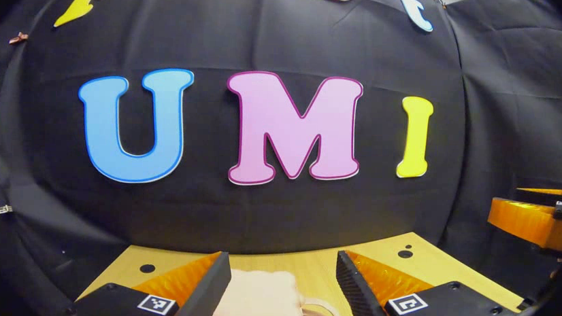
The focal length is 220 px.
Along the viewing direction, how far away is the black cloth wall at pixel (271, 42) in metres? 0.512 m
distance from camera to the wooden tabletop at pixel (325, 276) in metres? 0.528 m
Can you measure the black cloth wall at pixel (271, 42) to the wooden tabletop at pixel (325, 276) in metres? 0.745 m
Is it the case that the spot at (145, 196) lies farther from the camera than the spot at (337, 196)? no
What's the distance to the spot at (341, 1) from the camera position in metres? 0.533 m
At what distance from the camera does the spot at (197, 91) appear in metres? 0.490 m
